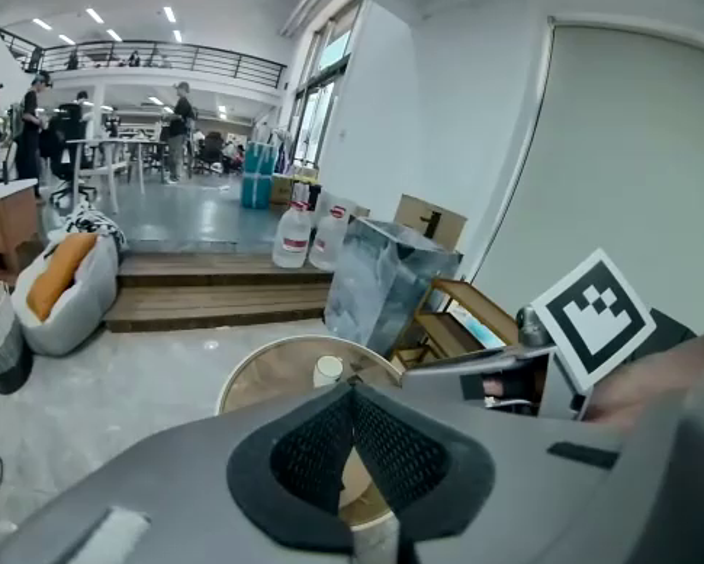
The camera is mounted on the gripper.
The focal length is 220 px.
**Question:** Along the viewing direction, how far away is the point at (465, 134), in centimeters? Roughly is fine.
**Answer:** 111 centimeters

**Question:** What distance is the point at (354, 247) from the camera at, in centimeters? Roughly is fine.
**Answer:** 123 centimeters

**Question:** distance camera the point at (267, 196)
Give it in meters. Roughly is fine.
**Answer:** 2.82 meters

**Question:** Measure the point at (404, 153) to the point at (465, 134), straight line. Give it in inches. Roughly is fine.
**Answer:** 21 inches

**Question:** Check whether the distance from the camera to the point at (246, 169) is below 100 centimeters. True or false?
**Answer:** False

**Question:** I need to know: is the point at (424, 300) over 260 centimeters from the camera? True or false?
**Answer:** False

